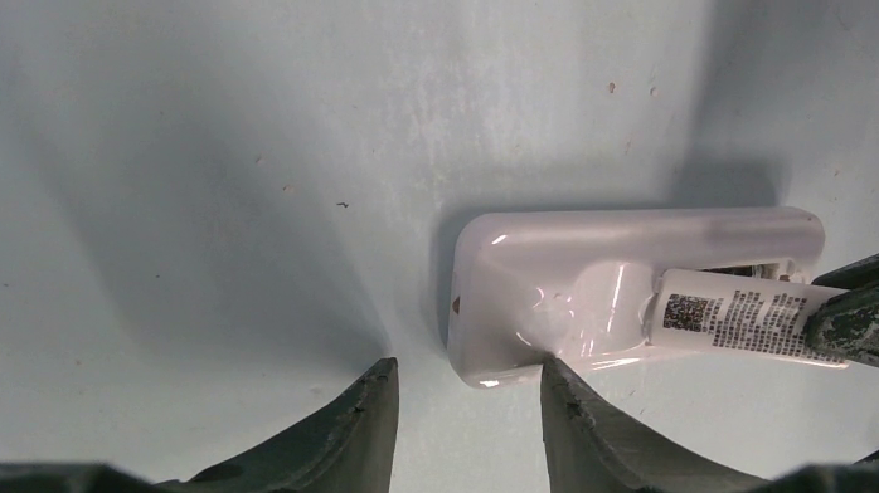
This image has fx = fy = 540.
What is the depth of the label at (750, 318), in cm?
15.8
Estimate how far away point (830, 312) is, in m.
0.143
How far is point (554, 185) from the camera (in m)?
0.151
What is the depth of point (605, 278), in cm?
14.5
